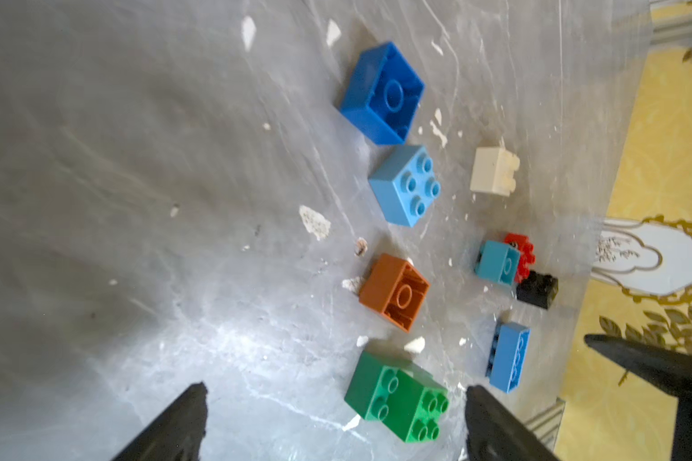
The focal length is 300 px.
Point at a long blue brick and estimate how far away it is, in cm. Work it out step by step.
Position in the image: (509, 362)
Opposite edges: (490, 353), (524, 360)
Span in the image = √((524 - 490)² + (360 - 353)²) = 35 px
Real span ≈ 3.6 cm
Distance = focal length · real span / span in the image = 300 · 3.6 / 35 = 30.9 cm
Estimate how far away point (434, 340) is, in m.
0.248
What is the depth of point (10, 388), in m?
0.092
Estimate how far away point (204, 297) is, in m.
0.124
